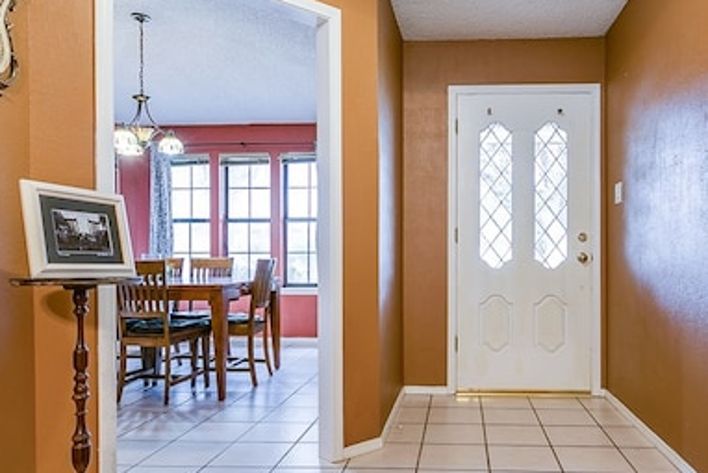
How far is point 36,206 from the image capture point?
1.55m

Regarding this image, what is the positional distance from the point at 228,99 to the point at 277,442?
12.3 ft

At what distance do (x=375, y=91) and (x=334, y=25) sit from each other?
1.16 ft

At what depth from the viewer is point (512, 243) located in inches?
143

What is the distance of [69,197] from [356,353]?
1.42m

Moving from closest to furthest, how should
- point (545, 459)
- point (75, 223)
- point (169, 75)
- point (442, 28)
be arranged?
1. point (75, 223)
2. point (545, 459)
3. point (442, 28)
4. point (169, 75)

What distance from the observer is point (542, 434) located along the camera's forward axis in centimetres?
273

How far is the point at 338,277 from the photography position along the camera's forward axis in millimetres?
2548

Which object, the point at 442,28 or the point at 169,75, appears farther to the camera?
the point at 169,75

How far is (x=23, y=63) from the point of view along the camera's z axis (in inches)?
73.5

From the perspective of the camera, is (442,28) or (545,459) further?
(442,28)

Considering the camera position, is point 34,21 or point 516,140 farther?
point 516,140

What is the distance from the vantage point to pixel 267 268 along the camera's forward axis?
4.43 meters

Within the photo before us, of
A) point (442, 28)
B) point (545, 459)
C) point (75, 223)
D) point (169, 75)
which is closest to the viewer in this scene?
point (75, 223)

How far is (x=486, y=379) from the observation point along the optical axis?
11.9ft

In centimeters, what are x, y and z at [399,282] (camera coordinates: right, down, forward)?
(32, 31, 357)

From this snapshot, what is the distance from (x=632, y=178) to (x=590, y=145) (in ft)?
2.18

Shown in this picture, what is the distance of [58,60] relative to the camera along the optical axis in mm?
1932

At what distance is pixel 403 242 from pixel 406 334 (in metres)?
0.64

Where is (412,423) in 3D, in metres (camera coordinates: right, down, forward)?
(0.35, 1.08, 3.05)

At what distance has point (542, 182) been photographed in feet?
11.8

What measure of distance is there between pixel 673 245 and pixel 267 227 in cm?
488

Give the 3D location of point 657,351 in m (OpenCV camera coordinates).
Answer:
(1.52, 0.57, 2.49)
